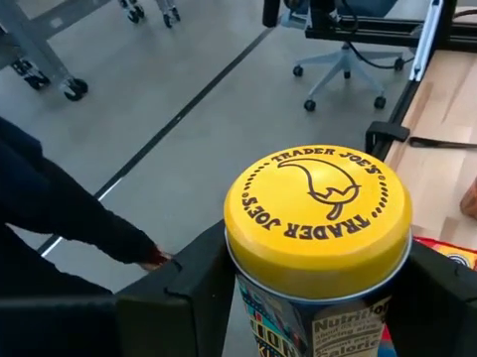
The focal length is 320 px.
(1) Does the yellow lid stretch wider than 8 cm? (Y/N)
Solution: N
